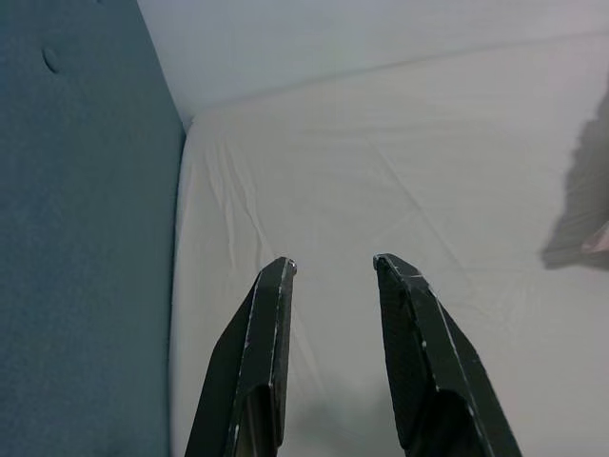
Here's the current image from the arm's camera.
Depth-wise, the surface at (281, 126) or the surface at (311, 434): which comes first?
surface at (311, 434)

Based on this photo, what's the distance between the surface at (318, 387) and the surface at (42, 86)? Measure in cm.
39.1

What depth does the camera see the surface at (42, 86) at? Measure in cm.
32.6

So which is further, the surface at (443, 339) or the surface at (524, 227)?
surface at (524, 227)

